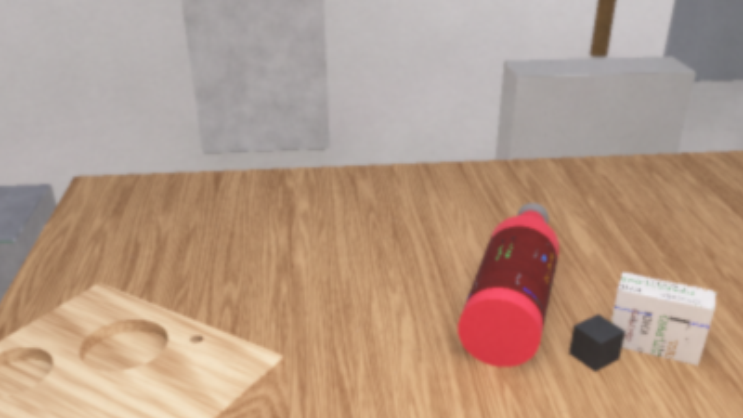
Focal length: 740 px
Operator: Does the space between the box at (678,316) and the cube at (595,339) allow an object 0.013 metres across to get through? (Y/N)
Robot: N.
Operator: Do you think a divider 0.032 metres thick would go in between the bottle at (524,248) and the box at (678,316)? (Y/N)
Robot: Y.
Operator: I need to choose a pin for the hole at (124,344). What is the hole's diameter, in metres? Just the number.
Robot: 0.055
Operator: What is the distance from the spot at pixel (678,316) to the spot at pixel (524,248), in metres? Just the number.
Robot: 0.128
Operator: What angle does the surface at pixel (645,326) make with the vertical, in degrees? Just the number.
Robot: 0
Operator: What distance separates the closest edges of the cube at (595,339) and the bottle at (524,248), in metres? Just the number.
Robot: 0.022
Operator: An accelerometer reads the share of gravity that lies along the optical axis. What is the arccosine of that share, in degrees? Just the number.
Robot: 63
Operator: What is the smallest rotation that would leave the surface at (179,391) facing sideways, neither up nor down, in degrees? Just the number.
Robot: 90
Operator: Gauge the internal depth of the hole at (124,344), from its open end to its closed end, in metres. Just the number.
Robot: 0.010
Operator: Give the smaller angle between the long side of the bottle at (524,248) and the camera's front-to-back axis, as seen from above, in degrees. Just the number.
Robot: 18
